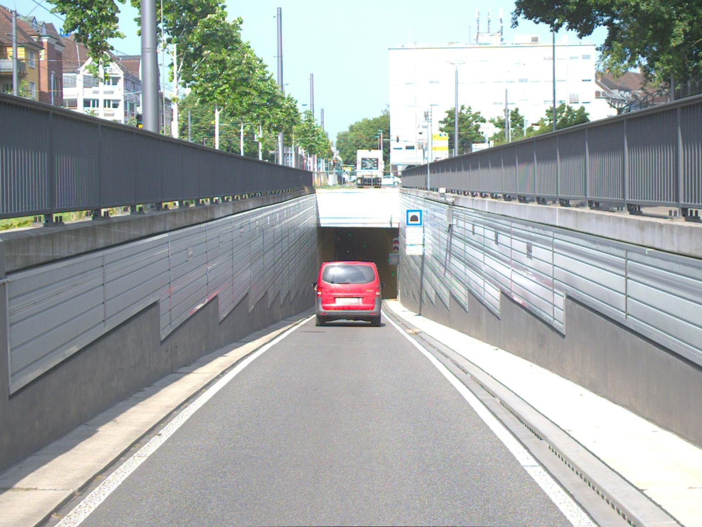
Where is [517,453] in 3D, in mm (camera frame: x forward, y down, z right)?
(11630, 1457, 1284)

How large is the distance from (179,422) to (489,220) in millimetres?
18068

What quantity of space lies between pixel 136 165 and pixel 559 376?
626 cm

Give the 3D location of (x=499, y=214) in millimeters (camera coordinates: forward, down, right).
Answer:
(29076, -938, 2875)

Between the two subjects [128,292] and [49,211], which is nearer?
[49,211]

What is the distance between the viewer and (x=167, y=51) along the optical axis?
2997 cm

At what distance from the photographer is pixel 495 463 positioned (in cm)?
1104

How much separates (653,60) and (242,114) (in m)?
17.8

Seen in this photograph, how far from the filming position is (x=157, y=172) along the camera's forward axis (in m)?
18.5

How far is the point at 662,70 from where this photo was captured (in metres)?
41.4

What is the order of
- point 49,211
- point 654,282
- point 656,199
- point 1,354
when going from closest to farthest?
point 1,354 < point 49,211 < point 654,282 < point 656,199

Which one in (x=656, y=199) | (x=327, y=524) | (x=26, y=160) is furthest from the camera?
(x=656, y=199)

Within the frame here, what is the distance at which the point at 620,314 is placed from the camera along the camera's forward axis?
15.0 meters

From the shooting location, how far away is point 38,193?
11.8 meters

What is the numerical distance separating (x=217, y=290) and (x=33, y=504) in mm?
14688

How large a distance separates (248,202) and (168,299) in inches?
579

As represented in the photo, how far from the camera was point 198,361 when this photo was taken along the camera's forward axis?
68.0ft

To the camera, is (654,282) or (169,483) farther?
(654,282)

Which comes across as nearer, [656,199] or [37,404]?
[37,404]

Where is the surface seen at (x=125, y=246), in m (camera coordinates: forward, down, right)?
(14.89, -0.17, -2.23)

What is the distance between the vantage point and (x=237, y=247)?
27137 mm

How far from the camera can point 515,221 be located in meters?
25.4

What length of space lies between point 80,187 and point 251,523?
5.81 metres
